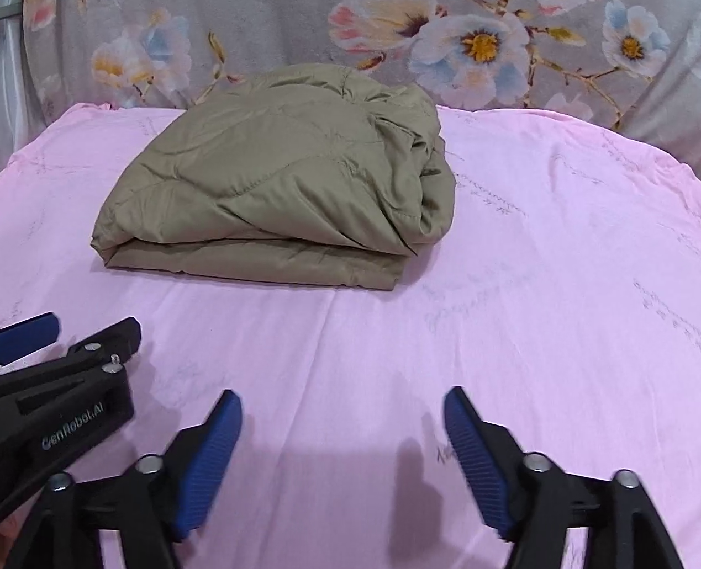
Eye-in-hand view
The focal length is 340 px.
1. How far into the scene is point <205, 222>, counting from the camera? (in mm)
190 millimeters.
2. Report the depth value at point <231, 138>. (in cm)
21 centimeters.
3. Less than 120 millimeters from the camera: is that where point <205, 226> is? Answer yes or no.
No.
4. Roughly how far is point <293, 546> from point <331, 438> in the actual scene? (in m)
0.05 meters.
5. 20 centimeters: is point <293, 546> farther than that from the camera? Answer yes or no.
No.
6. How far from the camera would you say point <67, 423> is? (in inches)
3 inches.
